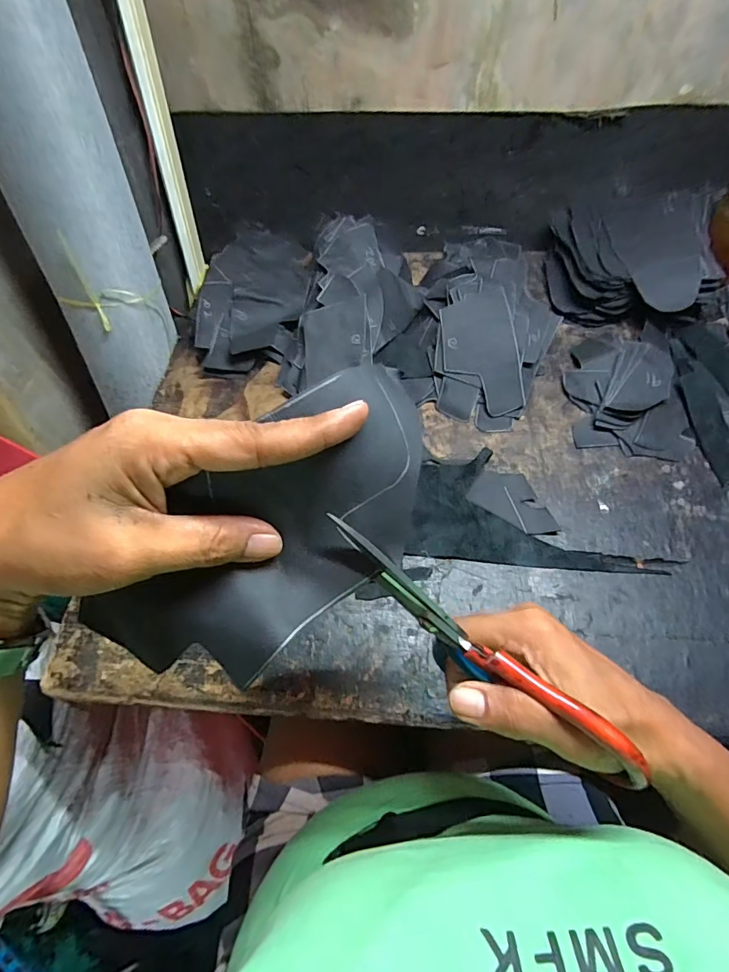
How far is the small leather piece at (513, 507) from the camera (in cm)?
44.7
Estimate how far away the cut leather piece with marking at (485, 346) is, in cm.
50.4
